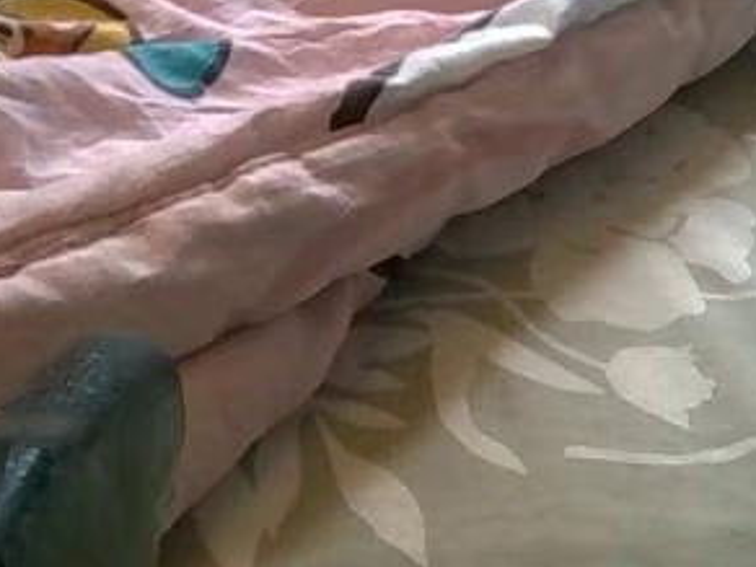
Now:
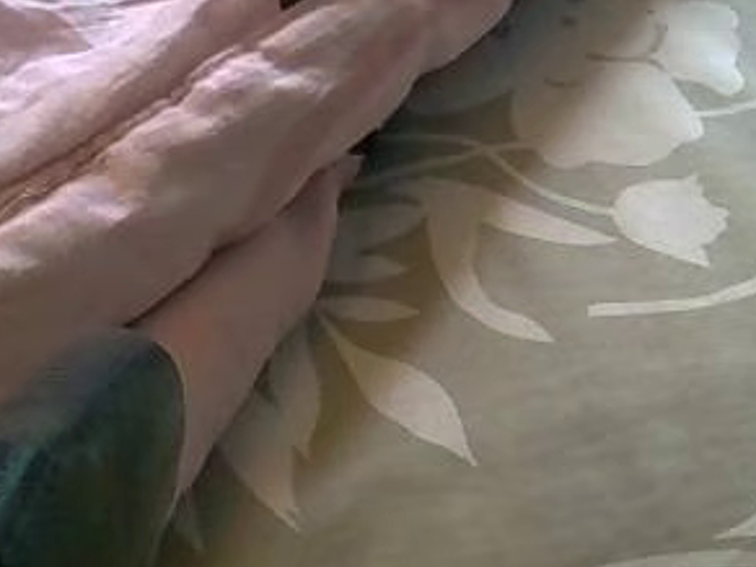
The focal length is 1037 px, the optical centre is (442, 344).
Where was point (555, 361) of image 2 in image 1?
[524, 491]
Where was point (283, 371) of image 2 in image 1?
[269, 455]
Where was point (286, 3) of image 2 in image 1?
[334, 126]
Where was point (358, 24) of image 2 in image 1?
[396, 155]
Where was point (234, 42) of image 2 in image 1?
[281, 149]
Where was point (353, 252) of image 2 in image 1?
[358, 363]
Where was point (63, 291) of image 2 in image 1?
[80, 328]
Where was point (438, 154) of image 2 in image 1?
[456, 290]
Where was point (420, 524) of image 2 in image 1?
out of view
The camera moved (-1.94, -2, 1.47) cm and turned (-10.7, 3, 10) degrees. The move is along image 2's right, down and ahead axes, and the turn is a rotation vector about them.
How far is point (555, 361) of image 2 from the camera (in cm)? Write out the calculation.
Same point in image 1: (524, 491)
Lens distortion: small
Corrected for the turn = (524, 491) rotated by (10.7, -3, -10) degrees = (476, 286)
Shift in x = 476 − 555 = -79 px
Pixels from centre = 476 − 442 = 34 px
Depth = (focal length × move right − pixels from centre × move ahead) / shift = (1037 × (-1.94) − 34 × 1.47) / (-79) = (-2011.78 − 49.98) / (-79) = -2061.76 / (-79) = 26.1 cm
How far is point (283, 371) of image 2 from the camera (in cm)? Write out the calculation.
Same point in image 1: (269, 455)
Lens distortion: small
Corrected for the turn = (269, 455) rotated by (10.7, -3, -10) degrees = (219, 295)
Shift in y = 295 − 371 = -76 px
Pixels from centre = 295 − 344 = -49 px
Depth = (focal length × move down − pixels from centre × move ahead) / shift = (1037 × (-2) − (-49) × 1.47) / (-76) = (-2074 − (-72.03)) / (-76) = -2001.97 / (-76) = 26.3 cm
